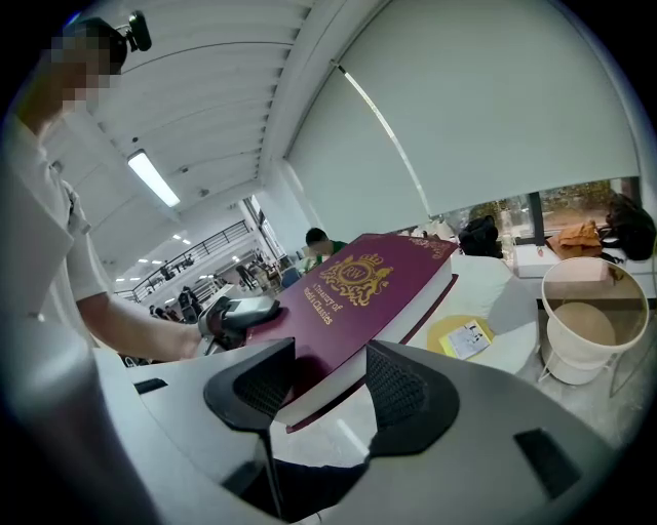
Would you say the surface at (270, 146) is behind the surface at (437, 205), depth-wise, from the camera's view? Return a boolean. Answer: True
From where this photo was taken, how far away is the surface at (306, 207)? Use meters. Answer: 2.50 m
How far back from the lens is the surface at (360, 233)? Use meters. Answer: 2.01 m
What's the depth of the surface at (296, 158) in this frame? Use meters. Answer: 2.15 m
